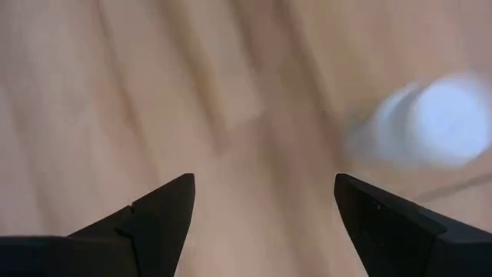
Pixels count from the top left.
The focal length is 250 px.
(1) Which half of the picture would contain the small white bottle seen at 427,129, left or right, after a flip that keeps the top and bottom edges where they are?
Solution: Left.
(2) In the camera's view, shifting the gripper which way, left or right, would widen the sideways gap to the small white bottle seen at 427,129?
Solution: Left.
